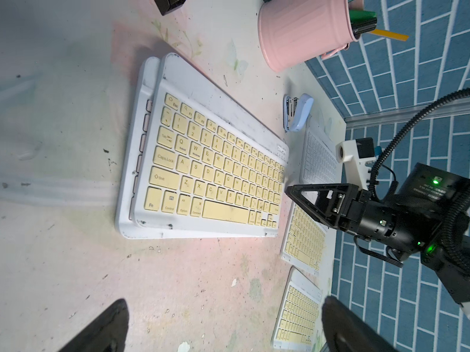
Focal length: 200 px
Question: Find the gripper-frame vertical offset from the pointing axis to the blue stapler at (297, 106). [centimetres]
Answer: Up: 5 centimetres

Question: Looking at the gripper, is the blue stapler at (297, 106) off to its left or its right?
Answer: Right

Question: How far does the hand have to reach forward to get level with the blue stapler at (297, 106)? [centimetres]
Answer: ~30 centimetres

